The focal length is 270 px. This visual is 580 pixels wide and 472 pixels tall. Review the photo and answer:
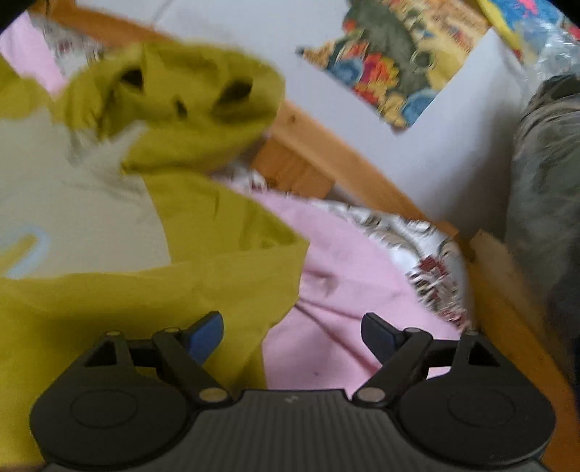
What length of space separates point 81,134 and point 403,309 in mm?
355

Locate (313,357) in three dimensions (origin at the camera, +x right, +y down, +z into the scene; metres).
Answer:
(0.013, 0.073, 0.183)

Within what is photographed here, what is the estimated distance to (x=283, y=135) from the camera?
0.360 meters

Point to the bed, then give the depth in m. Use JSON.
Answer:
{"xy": [348, 261], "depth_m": 0.232}

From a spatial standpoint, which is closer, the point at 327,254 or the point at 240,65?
the point at 327,254

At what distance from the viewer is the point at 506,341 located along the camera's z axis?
9.76 inches

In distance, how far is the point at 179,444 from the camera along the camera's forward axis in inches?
1.42

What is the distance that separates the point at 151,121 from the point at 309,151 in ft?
0.724

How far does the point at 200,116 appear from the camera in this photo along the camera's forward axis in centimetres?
24.6

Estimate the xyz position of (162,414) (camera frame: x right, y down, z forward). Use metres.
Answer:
(-0.027, 0.033, 0.043)

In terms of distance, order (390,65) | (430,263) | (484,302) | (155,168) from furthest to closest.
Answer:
(390,65) → (484,302) → (430,263) → (155,168)

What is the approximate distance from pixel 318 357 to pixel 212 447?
0.507 ft

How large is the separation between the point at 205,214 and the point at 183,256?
48 mm

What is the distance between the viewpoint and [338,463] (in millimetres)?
35

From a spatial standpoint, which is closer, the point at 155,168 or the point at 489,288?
the point at 155,168

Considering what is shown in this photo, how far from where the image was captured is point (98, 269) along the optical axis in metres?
0.146

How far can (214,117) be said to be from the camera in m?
0.241

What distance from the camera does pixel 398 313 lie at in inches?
7.89
